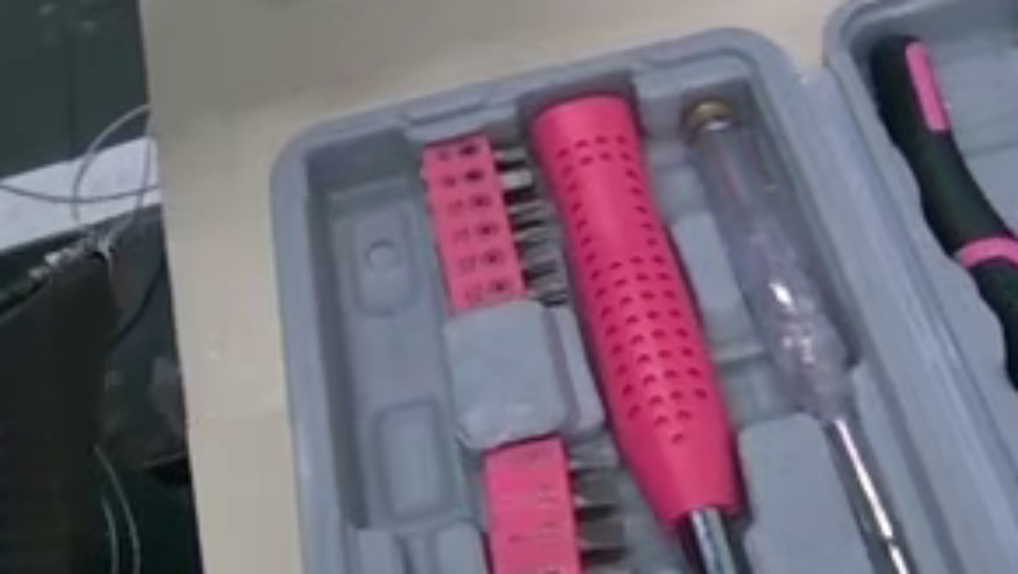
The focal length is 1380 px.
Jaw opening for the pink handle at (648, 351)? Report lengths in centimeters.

roughly 2.2cm

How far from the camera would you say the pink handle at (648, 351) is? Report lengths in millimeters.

I'd estimate 275mm.

